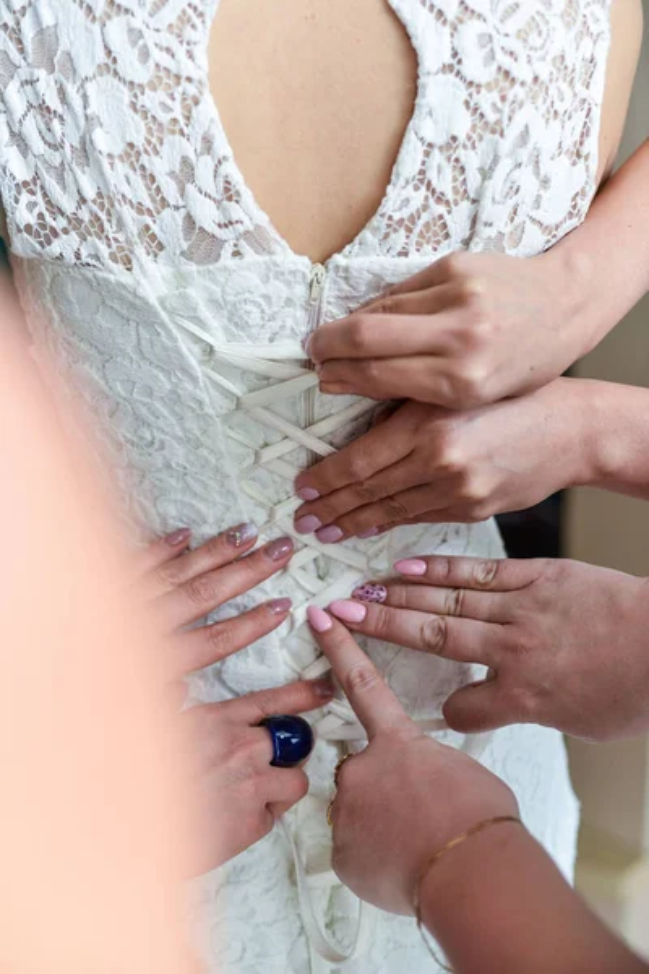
Estimate the distance between the camera and the dress zipper.
[1] 68.6 cm
[2] 122.4 cm
-> [1]
